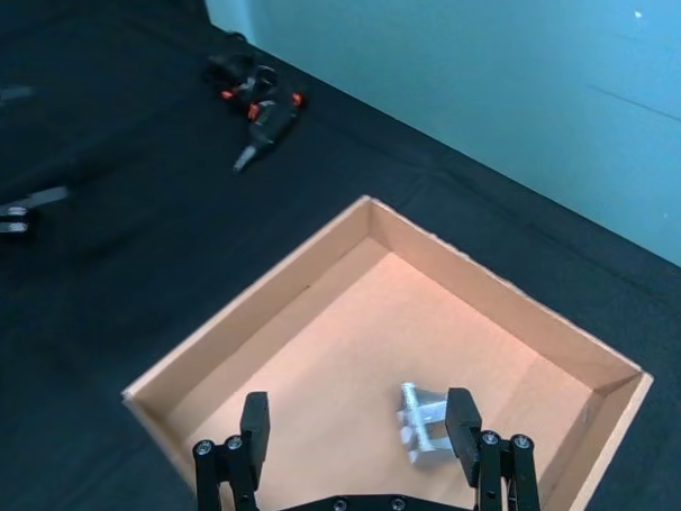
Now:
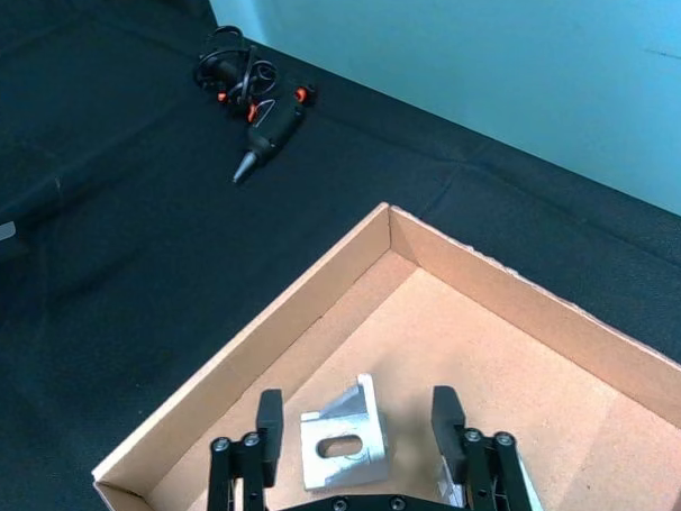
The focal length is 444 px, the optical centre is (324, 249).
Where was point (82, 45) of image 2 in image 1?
[89, 32]
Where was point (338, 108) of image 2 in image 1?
[329, 113]
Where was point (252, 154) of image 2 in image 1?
[252, 147]
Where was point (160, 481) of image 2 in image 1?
[174, 408]
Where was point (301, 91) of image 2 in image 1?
[297, 96]
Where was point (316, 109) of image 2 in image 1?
[308, 112]
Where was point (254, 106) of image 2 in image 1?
[254, 105]
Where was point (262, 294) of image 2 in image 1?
[259, 266]
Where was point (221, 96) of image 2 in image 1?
[227, 94]
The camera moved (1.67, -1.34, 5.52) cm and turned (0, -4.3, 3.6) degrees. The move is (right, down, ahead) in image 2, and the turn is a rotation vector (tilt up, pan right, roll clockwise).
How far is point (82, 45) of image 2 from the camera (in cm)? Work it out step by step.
In image 1: (89, 32)
Lens distortion: small
With the camera's turn undone = (89, 32) rotated by (0, 4.3, -3.6) degrees = (118, 54)
Disparity in x = 118 − 82 = 36 px
Pixels from centre = 118 − 324 = -206 px
Depth = (focal length × move right − pixels from centre × move ahead) ÷ disparity = (444 × 1.67 − (-206) × 5.52) ÷ 36 = (741.48 − (-1137.12)) ÷ 36 = 1878.6 ÷ 36 = 52.2 cm
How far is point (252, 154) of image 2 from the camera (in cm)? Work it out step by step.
In image 1: (252, 147)
Lens distortion: small
With the camera's turn undone = (252, 147) rotated by (0, 4.3, -3.6) degrees = (280, 152)
Disparity in x = 280 − 252 = 28 px
Pixels from centre = 280 − 324 = -44 px
Depth = (focal length × move right − pixels from centre × move ahead) ÷ disparity = (444 × 1.67 − (-44) × 5.52) ÷ 28 = (741.48 − (-242.88)) ÷ 28 = 984.36 ÷ 28 = 35.2 cm
